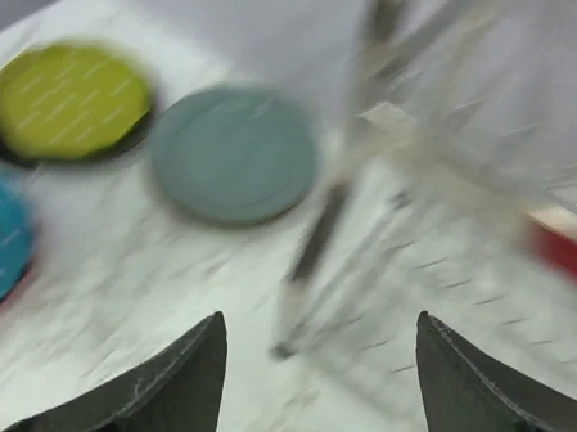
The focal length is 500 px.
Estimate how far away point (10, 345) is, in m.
0.52
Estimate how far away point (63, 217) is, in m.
0.59
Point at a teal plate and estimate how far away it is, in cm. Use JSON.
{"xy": [234, 154], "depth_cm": 62.5}
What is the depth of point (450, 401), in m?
0.11
